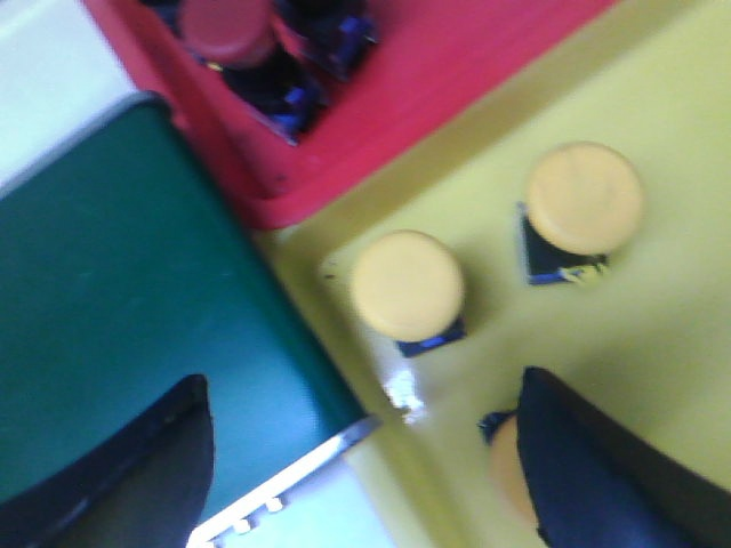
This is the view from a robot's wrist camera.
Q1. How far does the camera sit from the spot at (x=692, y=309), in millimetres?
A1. 243

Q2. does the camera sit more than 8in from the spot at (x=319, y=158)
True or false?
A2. true

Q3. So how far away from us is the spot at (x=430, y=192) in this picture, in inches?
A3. 10.7

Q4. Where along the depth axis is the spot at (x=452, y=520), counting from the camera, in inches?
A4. 9.5

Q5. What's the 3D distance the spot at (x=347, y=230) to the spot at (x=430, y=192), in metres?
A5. 0.044

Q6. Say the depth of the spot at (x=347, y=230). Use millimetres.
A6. 268

